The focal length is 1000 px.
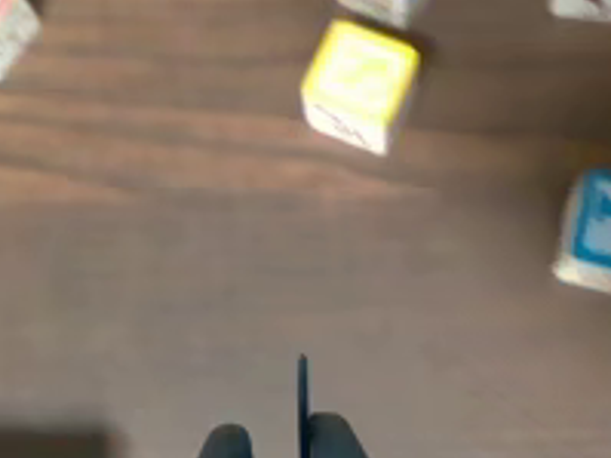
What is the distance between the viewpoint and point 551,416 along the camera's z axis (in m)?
0.33

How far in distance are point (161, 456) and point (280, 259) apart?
0.250 feet

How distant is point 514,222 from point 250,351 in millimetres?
99

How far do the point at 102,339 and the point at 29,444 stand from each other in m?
0.04

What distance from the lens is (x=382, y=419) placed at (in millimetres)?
331

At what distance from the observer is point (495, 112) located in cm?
35.4

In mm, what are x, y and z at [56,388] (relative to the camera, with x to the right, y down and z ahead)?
(-85, 54, 340)

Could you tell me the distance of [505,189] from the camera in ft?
1.14

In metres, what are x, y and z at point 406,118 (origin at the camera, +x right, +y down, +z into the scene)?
(0.036, -0.040, 0.355)

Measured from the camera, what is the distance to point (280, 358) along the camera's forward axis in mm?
338

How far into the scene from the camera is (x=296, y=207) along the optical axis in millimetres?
350

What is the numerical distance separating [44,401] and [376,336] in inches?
4.49

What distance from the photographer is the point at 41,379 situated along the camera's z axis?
341 millimetres

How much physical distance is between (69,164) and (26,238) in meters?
0.03

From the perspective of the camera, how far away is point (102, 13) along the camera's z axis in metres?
0.37

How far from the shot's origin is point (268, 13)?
1.210 feet

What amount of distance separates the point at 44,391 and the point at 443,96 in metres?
0.17

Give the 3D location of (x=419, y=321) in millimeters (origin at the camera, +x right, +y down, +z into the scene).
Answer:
(37, 30, 337)
